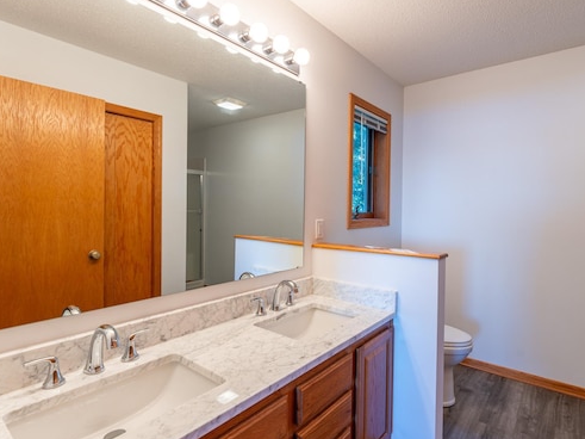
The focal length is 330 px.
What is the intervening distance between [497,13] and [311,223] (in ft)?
5.43

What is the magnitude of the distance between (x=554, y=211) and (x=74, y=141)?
290cm

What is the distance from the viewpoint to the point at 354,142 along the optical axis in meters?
2.41

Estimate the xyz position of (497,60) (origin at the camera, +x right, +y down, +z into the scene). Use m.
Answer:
(1.59, -1.23, 2.43)

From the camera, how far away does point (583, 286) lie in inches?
87.8

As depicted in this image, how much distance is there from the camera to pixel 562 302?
230 cm

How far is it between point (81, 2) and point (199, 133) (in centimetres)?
55

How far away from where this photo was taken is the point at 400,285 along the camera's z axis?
163cm

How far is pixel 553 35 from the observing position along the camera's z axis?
205 centimetres

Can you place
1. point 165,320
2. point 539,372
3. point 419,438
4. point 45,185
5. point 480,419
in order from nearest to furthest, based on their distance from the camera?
point 45,185 < point 165,320 < point 419,438 < point 480,419 < point 539,372

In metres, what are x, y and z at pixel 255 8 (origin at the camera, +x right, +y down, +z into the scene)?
(-0.18, -1.05, 1.62)

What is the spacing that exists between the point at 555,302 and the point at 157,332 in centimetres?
266

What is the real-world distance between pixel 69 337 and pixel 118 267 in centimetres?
25

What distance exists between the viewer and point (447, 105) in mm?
2780

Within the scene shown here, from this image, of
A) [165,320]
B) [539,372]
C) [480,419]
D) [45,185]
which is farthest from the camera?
[539,372]

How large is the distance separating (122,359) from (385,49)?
7.82 ft

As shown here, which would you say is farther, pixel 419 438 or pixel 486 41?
pixel 486 41

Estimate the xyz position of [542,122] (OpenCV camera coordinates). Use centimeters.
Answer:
(187, -73, 234)

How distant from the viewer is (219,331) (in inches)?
54.6

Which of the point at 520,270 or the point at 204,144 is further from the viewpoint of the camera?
the point at 520,270

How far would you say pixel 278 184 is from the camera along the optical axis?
1793mm

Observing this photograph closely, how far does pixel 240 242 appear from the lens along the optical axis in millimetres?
1630

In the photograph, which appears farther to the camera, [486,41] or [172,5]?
[486,41]
